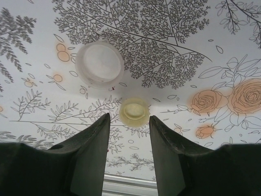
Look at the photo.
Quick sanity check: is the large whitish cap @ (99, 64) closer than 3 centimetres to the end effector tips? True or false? false
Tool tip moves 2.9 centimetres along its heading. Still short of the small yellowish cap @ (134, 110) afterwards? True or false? false
